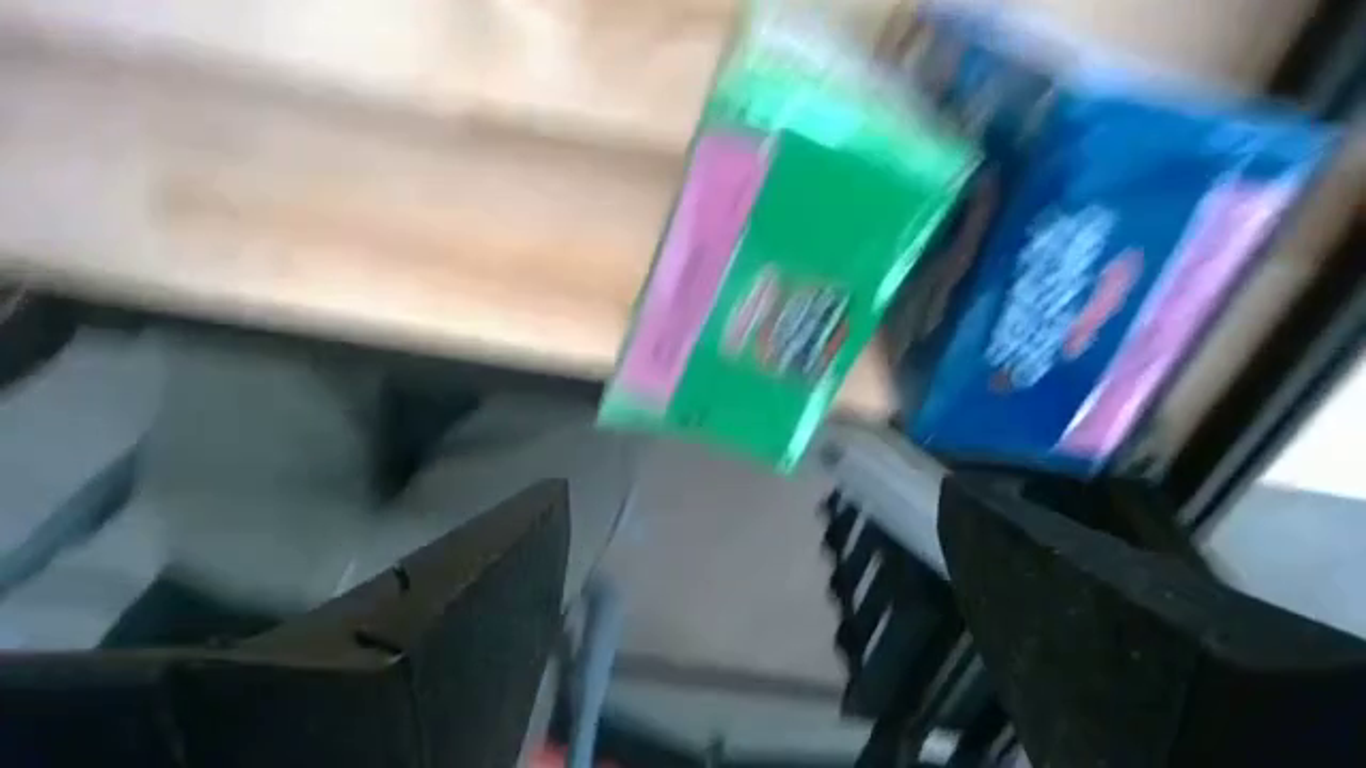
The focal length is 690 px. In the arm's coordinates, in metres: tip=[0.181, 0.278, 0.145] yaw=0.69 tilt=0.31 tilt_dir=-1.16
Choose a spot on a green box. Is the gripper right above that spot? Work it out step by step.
Green box: at (780, 269)
Where the gripper would land: (764, 383)
Offset right in the picture ~ 0.002 m
Offset up in the picture ~ 0.024 m
Picture right, in the arm's axes = (cos(yaw), sin(yaw)) = (cos(0.69), sin(0.69)) = (0.771, 0.637)
Picture up, in the arm's axes = (-sin(yaw), cos(yaw)) = (-0.637, 0.771)
Move = offset right * picture right + offset up * picture up = 0.002 * (0.771, 0.637) + 0.024 * (-0.637, 0.771) = (-0.014, 0.020) m
Target = tip + move = (0.181, 0.278) + (-0.014, 0.020) = (0.167, 0.298) m
Length of the move = sqrt((-0.014)**2 + 0.020**2) = 0.024 m
Lined up (within 0.02 m)? 0.024 >= 0.02, so no
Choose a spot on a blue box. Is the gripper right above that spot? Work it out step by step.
Blue box: at (1089, 278)
Where the gripper would land: (764, 383)
Offset right in the picture ~ 0.054 m
Offset up in the picture ~ 0.024 m
Picture right, in the arm's axes = (cos(yaw), sin(yaw)) = (cos(0.69), sin(0.69)) = (0.771, 0.637)
Picture up, in the arm's axes = (-sin(yaw), cos(yaw)) = (-0.637, 0.771)
Move = offset right * picture right + offset up * picture up = 0.054 * (0.771, 0.637) + 0.024 * (-0.637, 0.771) = (0.026, 0.053) m
Target = tip + move = (0.181, 0.278) + (0.026, 0.053) = (0.207, 0.331) m
Length of the move = sqrt(0.026**2 + 0.053**2) = 0.059 m
Lined up (within 0.02 m)? 0.059 >= 0.02, so no
